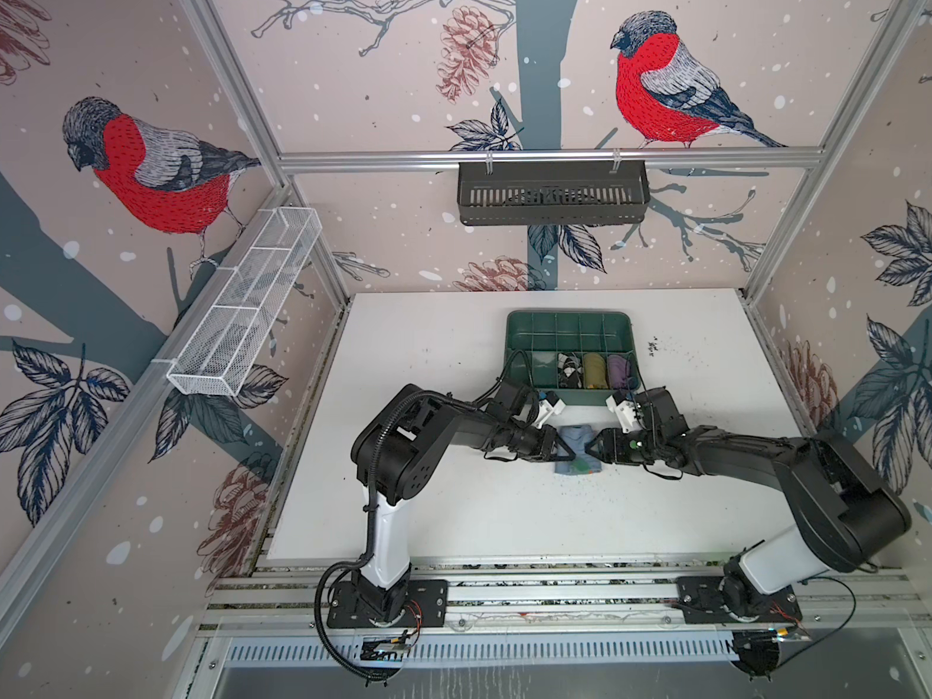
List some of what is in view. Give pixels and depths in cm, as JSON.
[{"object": "green compartment tray", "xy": [608, 333], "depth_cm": 112.9}, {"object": "black hanging wire basket", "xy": [513, 192], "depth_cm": 107.5}, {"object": "purple rolled sock", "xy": [618, 366], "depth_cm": 98.7}, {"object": "aluminium frame back bar", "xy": [787, 159], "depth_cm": 93.6}, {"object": "olive rolled sock", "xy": [595, 371], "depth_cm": 98.6}]
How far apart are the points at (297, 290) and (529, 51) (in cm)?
75.6
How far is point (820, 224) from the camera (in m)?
1.01
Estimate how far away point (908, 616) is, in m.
0.73
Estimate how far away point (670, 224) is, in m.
1.11
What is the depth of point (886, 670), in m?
0.69
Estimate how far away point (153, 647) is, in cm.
66.1
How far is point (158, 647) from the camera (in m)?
0.66
